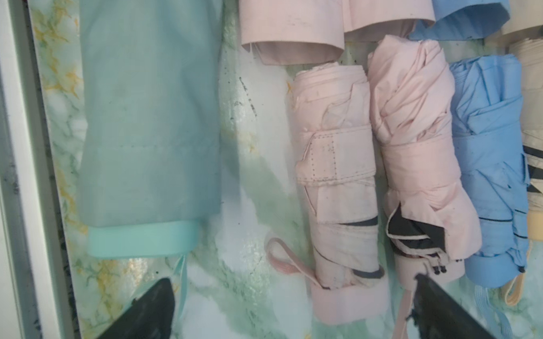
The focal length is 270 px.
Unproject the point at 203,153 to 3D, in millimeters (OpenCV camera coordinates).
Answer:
(-36, -9, 145)

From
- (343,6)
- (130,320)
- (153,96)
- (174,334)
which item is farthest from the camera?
(174,334)

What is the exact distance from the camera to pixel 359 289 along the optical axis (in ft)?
0.588

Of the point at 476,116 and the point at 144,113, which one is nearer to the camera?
the point at 144,113

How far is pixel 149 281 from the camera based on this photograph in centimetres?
18.0

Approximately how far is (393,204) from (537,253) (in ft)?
0.649

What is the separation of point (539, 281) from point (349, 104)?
0.279m

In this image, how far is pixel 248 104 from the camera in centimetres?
18.3

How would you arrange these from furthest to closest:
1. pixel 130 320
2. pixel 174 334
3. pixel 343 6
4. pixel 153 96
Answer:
pixel 174 334
pixel 343 6
pixel 153 96
pixel 130 320

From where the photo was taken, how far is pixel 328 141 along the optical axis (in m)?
0.156

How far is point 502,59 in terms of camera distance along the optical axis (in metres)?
0.177

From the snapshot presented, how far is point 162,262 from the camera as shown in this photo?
0.182m

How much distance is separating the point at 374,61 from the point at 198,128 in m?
0.120

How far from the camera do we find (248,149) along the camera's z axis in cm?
18.5

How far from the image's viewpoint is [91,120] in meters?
0.130

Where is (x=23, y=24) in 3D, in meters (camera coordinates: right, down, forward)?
(-0.143, -0.078, 0.155)

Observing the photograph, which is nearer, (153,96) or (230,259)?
(153,96)

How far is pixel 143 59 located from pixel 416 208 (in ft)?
0.569

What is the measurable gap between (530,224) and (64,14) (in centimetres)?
36.6

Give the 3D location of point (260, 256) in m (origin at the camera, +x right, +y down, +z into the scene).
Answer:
(-0.007, 0.056, 0.195)

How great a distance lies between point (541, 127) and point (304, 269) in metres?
0.213

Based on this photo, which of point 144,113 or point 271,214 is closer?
point 144,113

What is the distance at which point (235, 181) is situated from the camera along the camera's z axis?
0.186m
